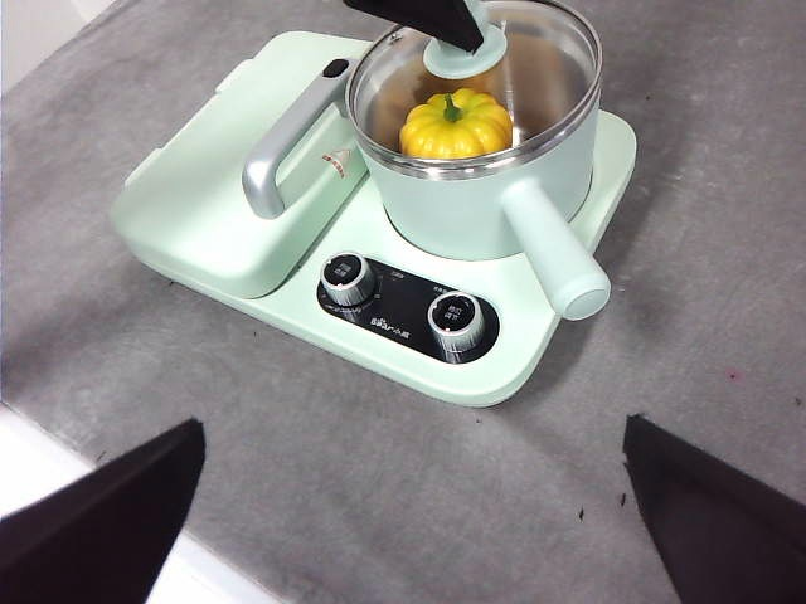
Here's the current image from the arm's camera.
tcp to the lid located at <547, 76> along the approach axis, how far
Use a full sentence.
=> Measured along the approach axis, the fingertips are short of the lid located at <547, 76> by 29.6cm.
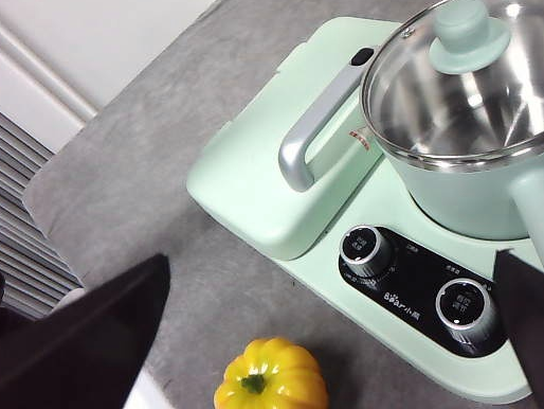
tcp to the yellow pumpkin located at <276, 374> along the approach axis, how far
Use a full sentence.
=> Measured along the approach axis, the fingertips are short of the yellow pumpkin located at <276, 374> by 15.4cm.
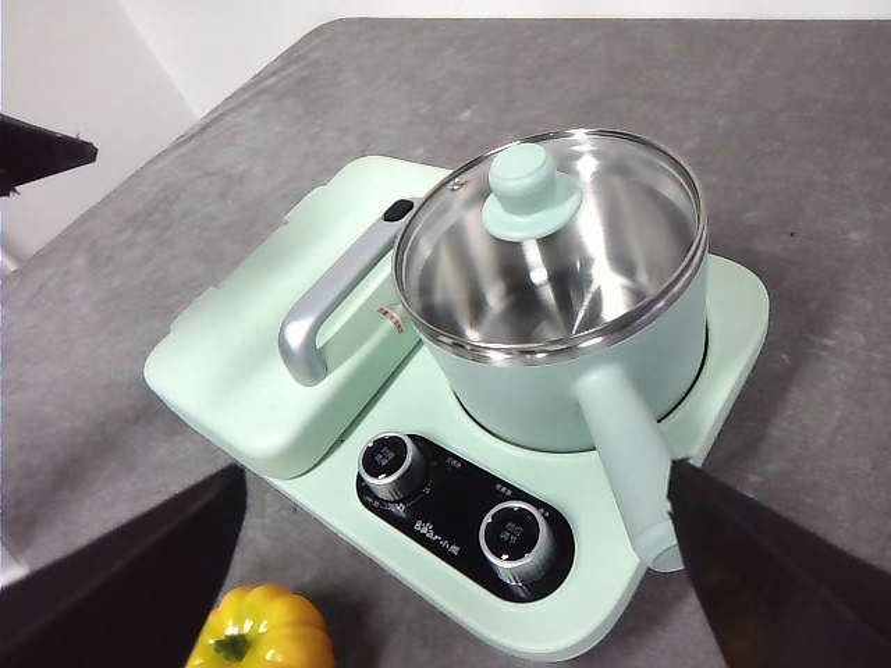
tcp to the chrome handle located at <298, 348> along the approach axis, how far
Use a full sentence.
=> Measured along the approach axis, the fingertips are short of the chrome handle located at <298, 348> by 22.9cm.
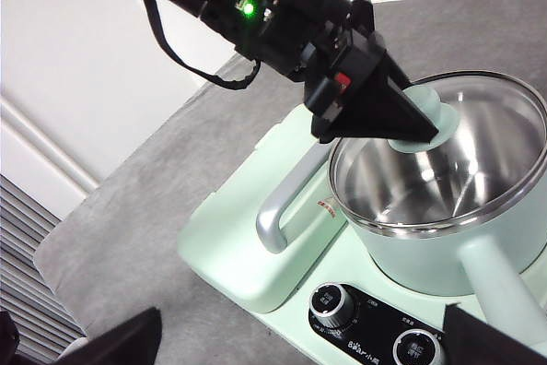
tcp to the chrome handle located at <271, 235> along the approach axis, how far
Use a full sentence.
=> Measured along the approach axis, the fingertips are short of the chrome handle located at <271, 235> by 23.8cm.
